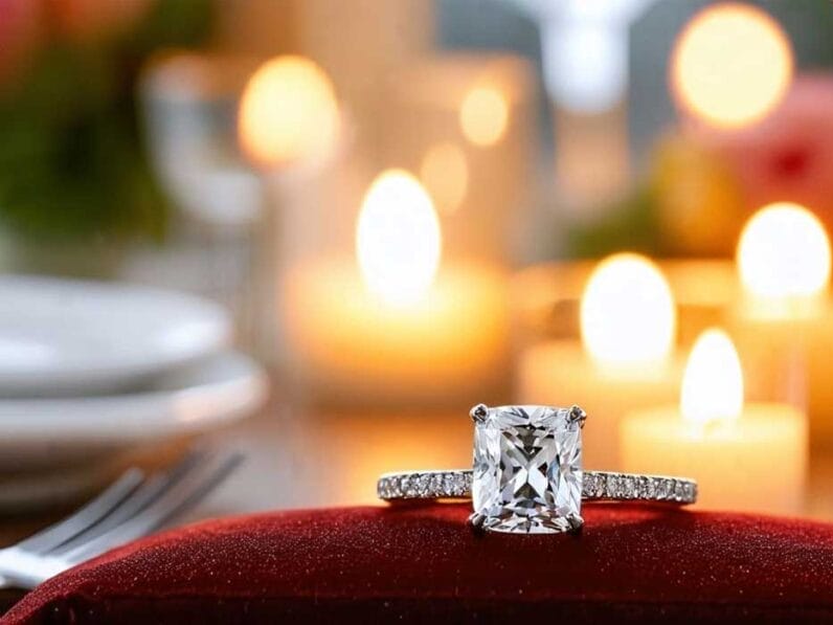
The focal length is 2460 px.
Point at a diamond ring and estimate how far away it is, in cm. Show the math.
Position in the image: (531, 475)
Edge pixels: (383, 475), (694, 482)
Apparent span = √((694 − 383)² + (482 − 475)²) = 311 px
Real span ≈ 2.0 cm
Distance from the camera = focal length × real span / apparent span = 2460 × 2.0 / 311 = 15.8 cm
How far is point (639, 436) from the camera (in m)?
0.194
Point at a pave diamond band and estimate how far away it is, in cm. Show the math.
Position in the image: (588, 487)
Edge pixels: (376, 485), (696, 489)
Apparent span = √((696 − 376)² + (489 − 485)²) = 320 px
Real span ≈ 2.0 cm
Distance from the camera = focal length × real span / apparent span = 2460 × 2.0 / 320 = 15.4 cm
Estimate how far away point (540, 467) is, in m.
0.154
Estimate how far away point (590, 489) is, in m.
0.156
